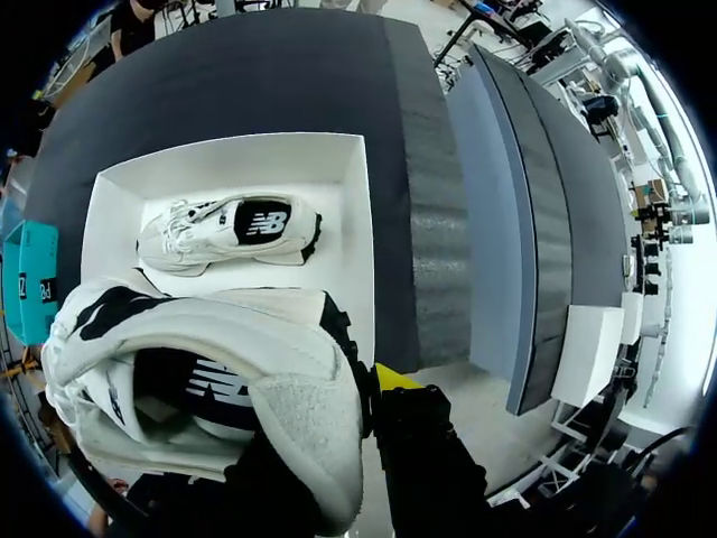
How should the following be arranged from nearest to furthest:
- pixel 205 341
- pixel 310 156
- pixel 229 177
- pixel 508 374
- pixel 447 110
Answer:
pixel 205 341 < pixel 310 156 < pixel 229 177 < pixel 447 110 < pixel 508 374

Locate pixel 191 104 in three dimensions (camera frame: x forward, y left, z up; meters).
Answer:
(0.298, 0.338, 0.347)

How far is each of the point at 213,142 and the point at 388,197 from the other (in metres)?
0.28

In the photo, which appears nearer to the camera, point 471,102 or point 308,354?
point 308,354

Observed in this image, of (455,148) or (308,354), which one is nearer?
(308,354)

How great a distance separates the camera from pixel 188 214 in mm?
245

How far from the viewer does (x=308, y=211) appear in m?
0.25

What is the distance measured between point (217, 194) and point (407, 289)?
34.9 centimetres

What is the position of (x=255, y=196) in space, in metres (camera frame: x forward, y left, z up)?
(0.259, 0.122, 0.094)

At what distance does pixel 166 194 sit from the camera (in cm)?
28.7

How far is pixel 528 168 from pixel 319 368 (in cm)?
72.0

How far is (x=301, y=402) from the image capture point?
6.1 cm

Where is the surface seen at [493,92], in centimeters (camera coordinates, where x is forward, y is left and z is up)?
(49.7, -44.5, 59.1)

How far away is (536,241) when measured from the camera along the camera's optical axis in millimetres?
477

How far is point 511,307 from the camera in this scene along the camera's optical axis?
0.56 metres

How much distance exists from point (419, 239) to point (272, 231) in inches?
9.36

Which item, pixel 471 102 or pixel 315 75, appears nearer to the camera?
pixel 315 75

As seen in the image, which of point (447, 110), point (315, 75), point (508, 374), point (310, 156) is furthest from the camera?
point (508, 374)

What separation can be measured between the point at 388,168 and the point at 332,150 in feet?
0.52

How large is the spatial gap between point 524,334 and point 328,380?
64.3cm

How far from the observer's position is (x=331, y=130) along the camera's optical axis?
1.180ft

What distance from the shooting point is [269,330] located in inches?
2.90

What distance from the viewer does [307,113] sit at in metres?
0.35
